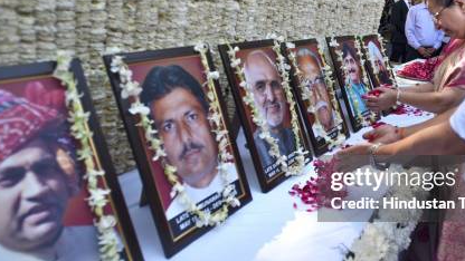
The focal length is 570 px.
I want to know how far the garland on portrait @ 158,146 is from the camera.
(a) 1.49 meters
(b) 2.74 meters
(a) 1.49 meters
Give me the longest visible dimension of the black picture frame @ 142,156.
(a) 0.74 meters
(b) 0.51 meters
(b) 0.51 meters
Could you estimate how far the black picture frame @ 142,156 is from the camera?
(a) 0.63 meters
(b) 0.42 meters
(c) 0.96 meters
(d) 1.45 meters
(d) 1.45 meters
How far apart are the garland on portrait @ 158,146 and the black picture frame @ 142,156 in real space, point to point?
(a) 0.05 meters
(b) 0.03 meters
(a) 0.05 meters
